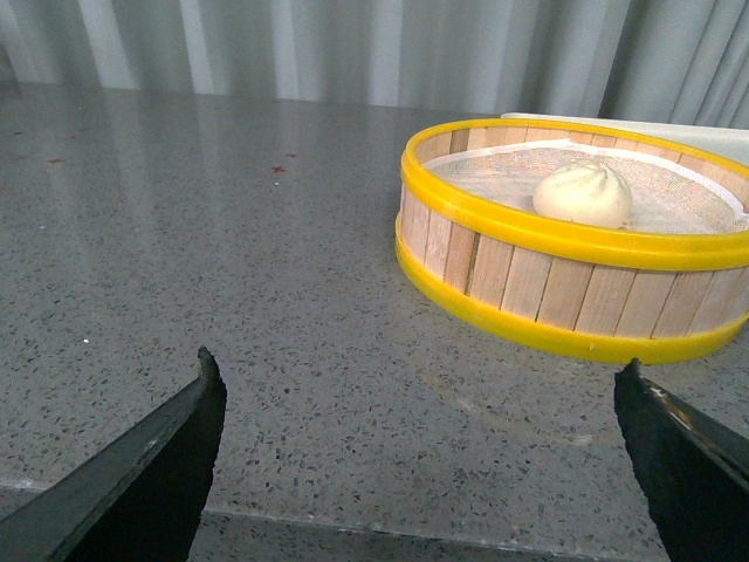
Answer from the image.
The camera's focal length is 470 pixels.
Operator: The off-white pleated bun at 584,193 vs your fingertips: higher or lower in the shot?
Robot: higher
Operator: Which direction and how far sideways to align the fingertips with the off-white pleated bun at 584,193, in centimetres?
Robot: 11.5 centimetres to the right
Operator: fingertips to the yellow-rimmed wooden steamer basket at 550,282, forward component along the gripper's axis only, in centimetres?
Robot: 10.9 centimetres
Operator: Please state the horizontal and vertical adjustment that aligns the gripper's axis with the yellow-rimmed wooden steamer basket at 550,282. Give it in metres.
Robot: 0.072 metres to the right / 0.036 metres down
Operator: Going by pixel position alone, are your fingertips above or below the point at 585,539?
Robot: above
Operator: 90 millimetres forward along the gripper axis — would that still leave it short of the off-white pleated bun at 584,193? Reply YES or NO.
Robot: YES
